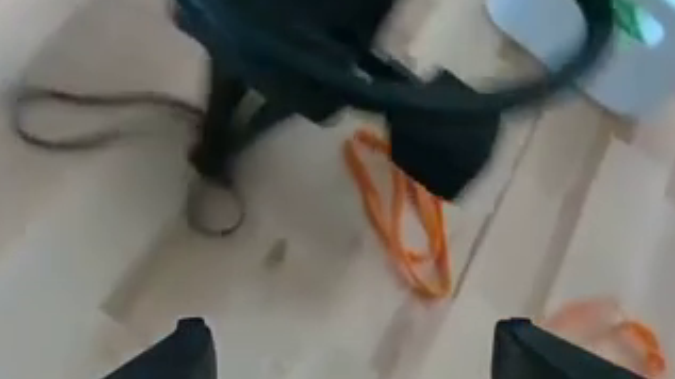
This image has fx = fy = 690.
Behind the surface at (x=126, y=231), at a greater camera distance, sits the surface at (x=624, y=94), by 13 cm.
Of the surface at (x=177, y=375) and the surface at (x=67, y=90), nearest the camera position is the surface at (x=177, y=375).
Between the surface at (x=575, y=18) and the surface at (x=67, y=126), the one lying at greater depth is the surface at (x=575, y=18).
